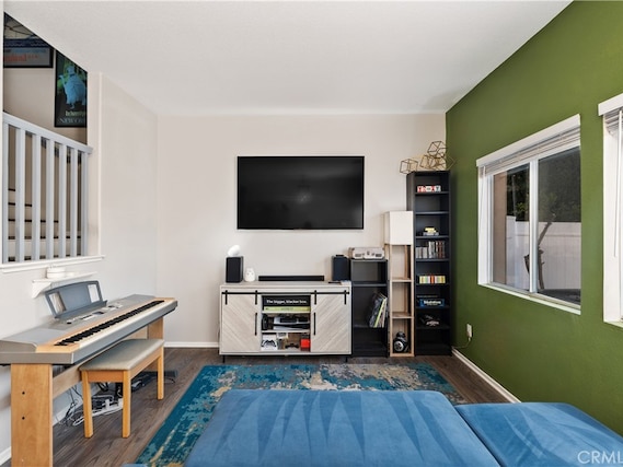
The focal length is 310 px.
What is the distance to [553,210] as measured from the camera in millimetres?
2144

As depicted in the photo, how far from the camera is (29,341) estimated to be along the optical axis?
5.21ft

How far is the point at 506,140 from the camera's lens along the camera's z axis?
2.51m

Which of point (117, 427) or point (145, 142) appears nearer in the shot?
point (117, 427)

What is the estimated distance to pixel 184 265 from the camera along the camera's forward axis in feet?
11.6

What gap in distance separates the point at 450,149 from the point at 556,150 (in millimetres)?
1515

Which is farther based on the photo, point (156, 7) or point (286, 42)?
point (286, 42)

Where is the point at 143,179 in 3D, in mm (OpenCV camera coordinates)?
(-1789, -571, 3212)

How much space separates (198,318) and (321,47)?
3.00 meters

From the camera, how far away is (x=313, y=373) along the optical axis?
2879mm

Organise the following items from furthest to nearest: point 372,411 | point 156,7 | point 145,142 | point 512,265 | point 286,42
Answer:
1. point 145,142
2. point 512,265
3. point 286,42
4. point 156,7
5. point 372,411

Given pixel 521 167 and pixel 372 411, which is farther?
pixel 521 167

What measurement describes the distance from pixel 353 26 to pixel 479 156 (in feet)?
5.53

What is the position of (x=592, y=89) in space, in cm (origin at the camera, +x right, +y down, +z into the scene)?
(154, -79, 174)

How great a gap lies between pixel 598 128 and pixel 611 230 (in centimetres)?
55

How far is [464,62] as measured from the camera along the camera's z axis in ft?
8.23

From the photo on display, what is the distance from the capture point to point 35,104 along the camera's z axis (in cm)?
273

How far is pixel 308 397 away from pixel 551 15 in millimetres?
2712

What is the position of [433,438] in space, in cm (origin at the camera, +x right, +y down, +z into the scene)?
(50, 84, 128)

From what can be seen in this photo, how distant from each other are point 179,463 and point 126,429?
48 cm

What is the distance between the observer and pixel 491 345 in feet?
8.84

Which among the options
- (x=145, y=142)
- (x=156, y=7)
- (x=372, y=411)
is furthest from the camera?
(x=145, y=142)

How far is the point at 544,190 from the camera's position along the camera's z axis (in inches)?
88.0
